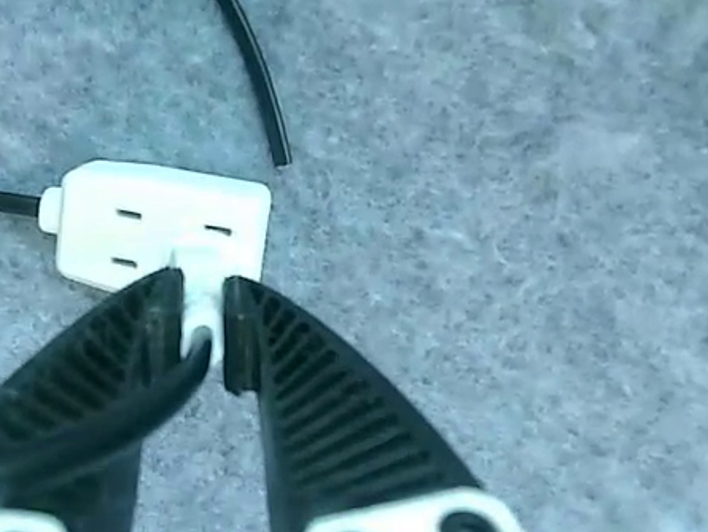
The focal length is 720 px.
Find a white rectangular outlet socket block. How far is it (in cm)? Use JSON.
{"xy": [120, 217], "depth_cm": 16.7}
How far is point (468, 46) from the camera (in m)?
0.166
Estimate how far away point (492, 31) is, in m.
0.165
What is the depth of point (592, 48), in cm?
16.3
